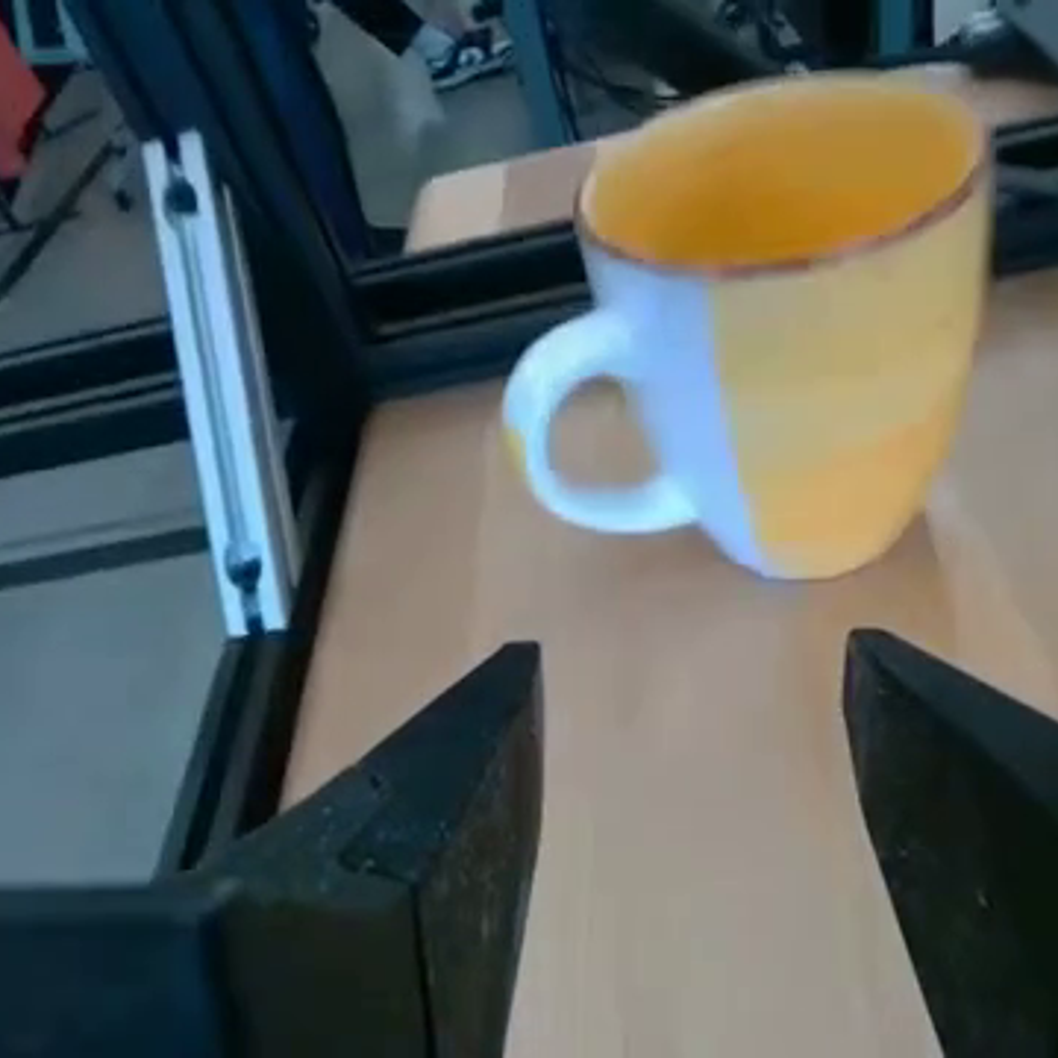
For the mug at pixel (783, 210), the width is 90 mm.
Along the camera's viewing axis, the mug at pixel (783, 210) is 235 mm out.
